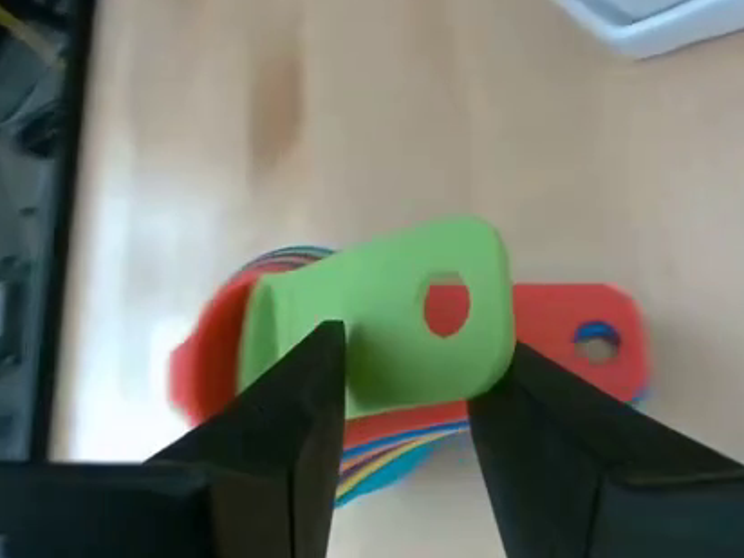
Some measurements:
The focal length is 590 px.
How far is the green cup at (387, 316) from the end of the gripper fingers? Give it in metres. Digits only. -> 0.007
